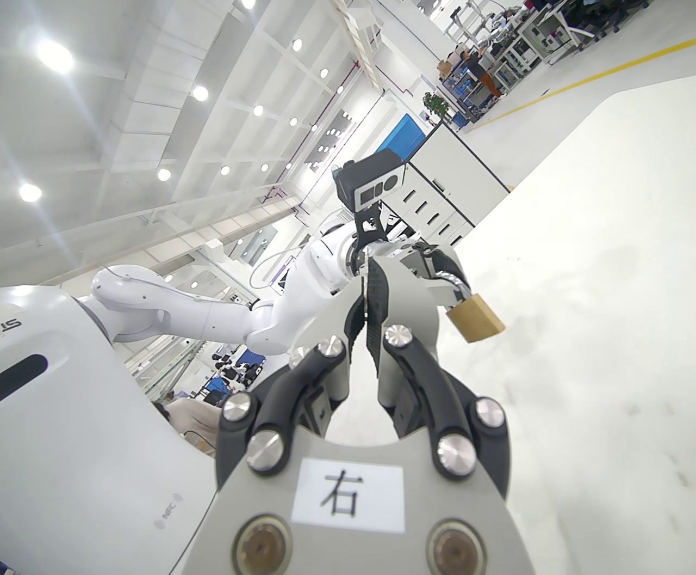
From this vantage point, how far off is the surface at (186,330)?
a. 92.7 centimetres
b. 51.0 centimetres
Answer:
b.
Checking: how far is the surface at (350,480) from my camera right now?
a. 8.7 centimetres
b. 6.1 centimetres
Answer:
b.
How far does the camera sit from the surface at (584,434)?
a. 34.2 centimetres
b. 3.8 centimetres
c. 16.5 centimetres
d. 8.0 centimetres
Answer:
c.
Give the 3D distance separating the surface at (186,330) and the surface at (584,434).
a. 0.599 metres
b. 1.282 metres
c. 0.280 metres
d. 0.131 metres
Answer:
a.
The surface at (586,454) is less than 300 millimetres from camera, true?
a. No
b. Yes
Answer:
b.
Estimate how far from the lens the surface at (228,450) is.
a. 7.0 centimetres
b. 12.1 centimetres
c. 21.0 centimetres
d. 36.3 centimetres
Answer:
a.
